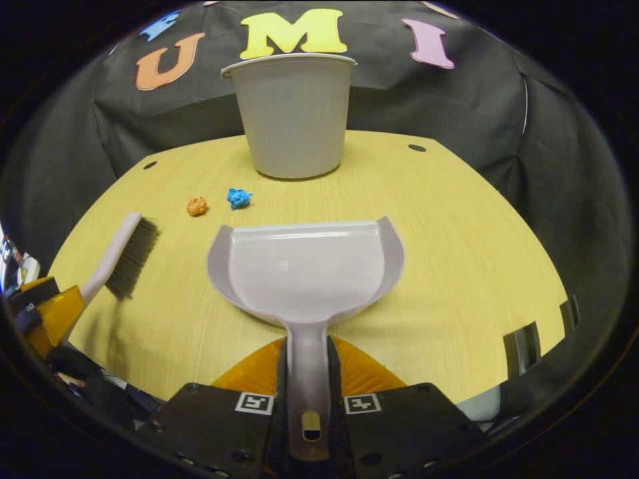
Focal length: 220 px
less depth (the surface at (146,281) vs the surface at (386,355)): the surface at (386,355)
less depth (the surface at (264,249) vs the surface at (367,288)): the surface at (367,288)
less depth (the surface at (172,137) vs the surface at (345,303)): the surface at (345,303)
lens-to-surface at (310,317) distance: 6.7 inches
direct distance the surface at (367,288)–the surface at (345,303): 1.0 inches
